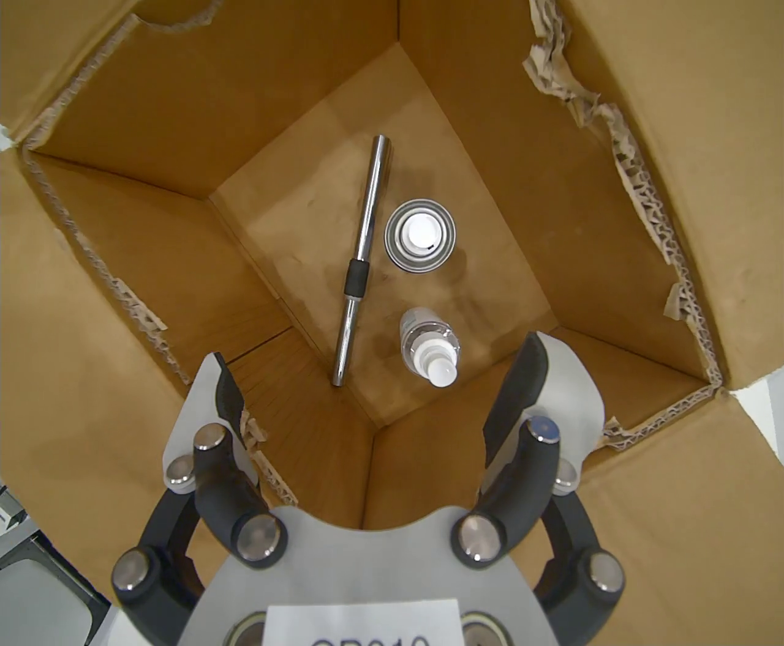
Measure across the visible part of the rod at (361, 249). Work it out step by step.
Actual size ≈ 23.1 cm
Edges: (336, 385), (383, 135)
Size in the image = √((383 - 336)² + (385 - 135)²) = 254 px
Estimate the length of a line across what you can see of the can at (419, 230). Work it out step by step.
Actual size ≈ 4.5 cm
Edges: (419, 198), (419, 273)
Size in the image = 273 - 198 = 75 px
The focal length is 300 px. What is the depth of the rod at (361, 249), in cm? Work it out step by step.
Distance from the camera = focal length · actual size / size in the image = 300 · 23.1 / 254 = 27.3 cm
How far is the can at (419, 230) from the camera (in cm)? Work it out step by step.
Distance from the camera = focal length · actual size / size in the image = 300 · 4.5 / 75 = 18.0 cm
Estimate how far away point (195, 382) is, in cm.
10.0
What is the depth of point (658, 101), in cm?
10.6
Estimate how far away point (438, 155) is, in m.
0.255
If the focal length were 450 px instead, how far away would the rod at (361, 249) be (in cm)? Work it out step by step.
Distance from the camera = focal length · actual size / size in the image = 450 · 23.1 / 254 = 40.9 cm
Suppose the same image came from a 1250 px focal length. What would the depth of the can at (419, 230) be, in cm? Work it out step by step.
Distance from the camera = focal length · actual size / size in the image = 1250 · 4.5 / 75 = 75.0 cm
